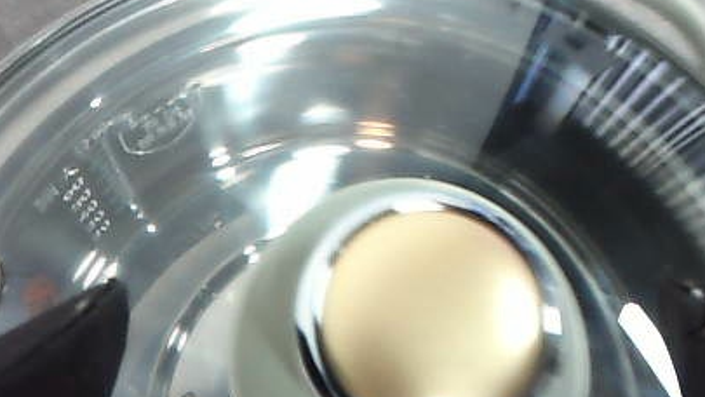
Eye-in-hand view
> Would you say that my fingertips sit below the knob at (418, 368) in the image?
no
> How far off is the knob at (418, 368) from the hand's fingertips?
approximately 0.012 m
